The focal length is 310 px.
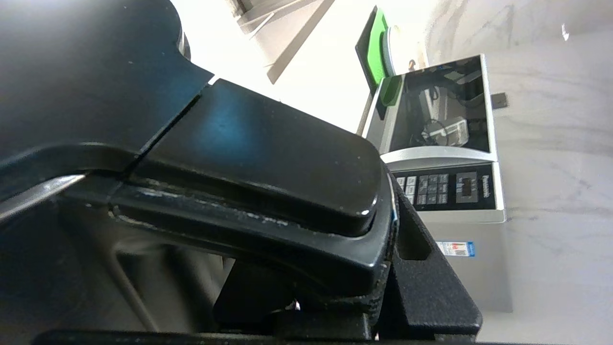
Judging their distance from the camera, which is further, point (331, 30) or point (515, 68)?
point (515, 68)

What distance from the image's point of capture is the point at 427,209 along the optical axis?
0.491 metres

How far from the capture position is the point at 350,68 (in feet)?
2.537

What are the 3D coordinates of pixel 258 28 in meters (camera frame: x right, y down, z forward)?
(-0.176, -0.522, 1.081)

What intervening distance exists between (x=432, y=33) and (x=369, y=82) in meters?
0.783

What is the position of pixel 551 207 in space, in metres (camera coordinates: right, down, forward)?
(0.618, 0.079, 0.776)

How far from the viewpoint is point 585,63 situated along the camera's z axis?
3.508 ft

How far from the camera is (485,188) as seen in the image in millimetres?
471

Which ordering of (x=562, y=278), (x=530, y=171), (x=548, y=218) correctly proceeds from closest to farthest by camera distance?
(x=562, y=278)
(x=548, y=218)
(x=530, y=171)

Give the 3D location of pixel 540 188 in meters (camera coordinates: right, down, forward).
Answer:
(0.627, 0.031, 0.824)

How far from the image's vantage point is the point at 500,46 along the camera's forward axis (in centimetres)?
134.2

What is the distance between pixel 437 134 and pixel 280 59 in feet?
1.137

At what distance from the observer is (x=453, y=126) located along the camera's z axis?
1.955 feet

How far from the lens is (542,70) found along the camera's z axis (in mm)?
1137

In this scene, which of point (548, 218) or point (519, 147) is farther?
point (519, 147)

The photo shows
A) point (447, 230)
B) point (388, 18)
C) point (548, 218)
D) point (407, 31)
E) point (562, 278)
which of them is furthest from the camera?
point (407, 31)

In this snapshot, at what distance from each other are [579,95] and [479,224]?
870 millimetres

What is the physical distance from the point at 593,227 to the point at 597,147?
0.883 feet

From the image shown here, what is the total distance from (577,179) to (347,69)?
2.187 feet

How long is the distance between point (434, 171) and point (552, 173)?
1.778ft

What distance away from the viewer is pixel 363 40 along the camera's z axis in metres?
0.850

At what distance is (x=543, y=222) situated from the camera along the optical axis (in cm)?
76.1
